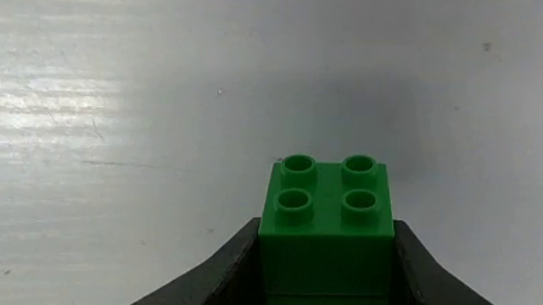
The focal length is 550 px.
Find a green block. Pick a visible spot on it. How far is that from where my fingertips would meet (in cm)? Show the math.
Where the fingertips would meet: at (328, 230), depth ≈ 14.9 cm
Green block: at (326, 232), depth ≈ 12.7 cm
Ahead = object depth - fingertip depth = 12.7 - 14.9 = -2.2 cm
Right of the fingertips ≈ 0.0 cm
Down from the fingertips ≈ -0.2 cm
Distance = √(ahead² + right² + down²) = √((-2.2)² + 0.0² + (-0.2)²) = 2.2 cm
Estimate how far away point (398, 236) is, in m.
0.13
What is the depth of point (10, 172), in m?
0.16
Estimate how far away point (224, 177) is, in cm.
18.1
